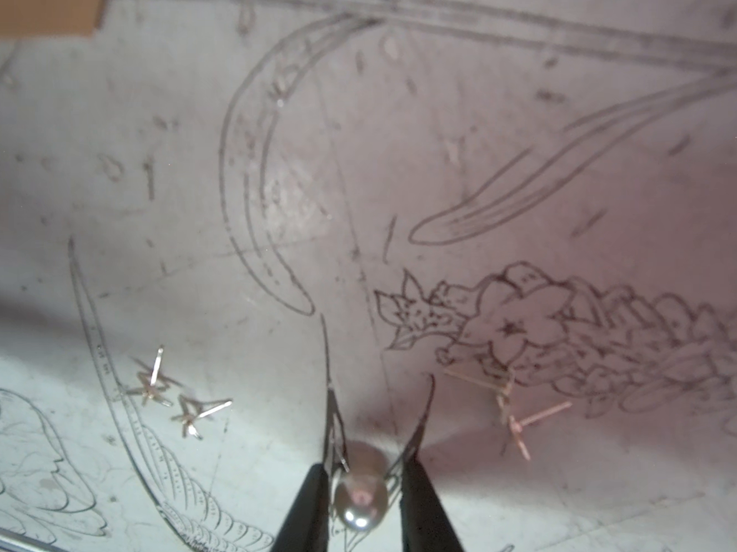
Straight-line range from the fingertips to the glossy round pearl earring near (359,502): 0.4 centimeters.
